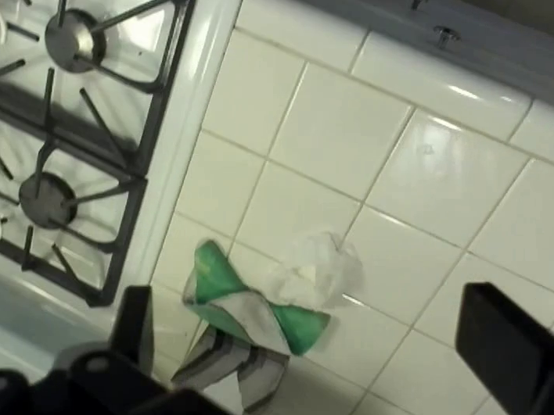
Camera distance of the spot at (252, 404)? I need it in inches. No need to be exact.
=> about 25 inches
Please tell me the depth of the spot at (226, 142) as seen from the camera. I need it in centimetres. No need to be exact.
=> about 63 centimetres
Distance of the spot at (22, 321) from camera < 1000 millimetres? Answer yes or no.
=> yes
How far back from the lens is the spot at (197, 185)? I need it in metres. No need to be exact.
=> about 0.65 metres
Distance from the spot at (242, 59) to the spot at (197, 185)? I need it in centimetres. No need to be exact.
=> about 15 centimetres
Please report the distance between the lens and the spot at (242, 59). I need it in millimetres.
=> about 594 millimetres
